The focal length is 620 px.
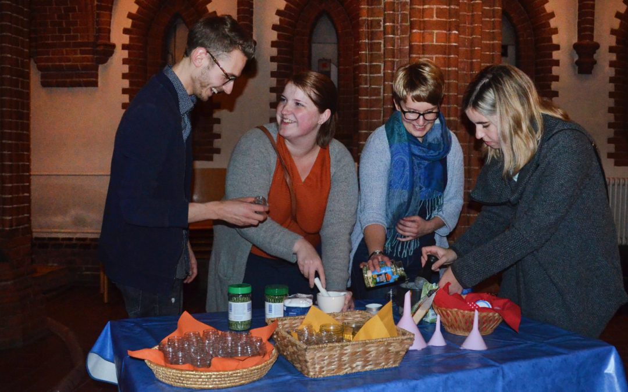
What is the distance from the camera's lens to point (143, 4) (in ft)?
25.6

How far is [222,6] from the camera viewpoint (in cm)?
780

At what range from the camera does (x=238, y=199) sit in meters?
2.38

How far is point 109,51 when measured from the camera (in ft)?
24.8

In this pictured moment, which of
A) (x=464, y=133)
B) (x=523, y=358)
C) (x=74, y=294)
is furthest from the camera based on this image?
(x=74, y=294)

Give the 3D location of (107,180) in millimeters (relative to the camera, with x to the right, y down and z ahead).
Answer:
(-2641, -194, 7891)

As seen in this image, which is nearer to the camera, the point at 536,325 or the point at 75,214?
the point at 536,325

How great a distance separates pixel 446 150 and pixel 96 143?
595 centimetres

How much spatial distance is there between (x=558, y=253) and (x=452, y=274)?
38cm

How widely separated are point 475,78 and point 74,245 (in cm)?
644

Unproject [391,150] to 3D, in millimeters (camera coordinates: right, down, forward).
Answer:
(369, -216, 2930)

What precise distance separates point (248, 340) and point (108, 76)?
6.72 metres

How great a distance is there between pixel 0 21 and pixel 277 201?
11.0 ft

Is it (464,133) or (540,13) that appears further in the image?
(540,13)

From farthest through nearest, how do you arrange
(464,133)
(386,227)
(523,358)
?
1. (464,133)
2. (386,227)
3. (523,358)

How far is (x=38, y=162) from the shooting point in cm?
791

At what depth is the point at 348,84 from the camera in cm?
816

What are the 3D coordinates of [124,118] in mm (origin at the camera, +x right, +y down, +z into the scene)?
(-682, -281, 2219)

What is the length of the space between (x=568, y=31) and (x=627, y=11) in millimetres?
793

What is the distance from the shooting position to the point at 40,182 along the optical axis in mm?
7910

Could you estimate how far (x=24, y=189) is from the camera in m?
5.09

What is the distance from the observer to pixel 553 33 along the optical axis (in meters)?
8.03
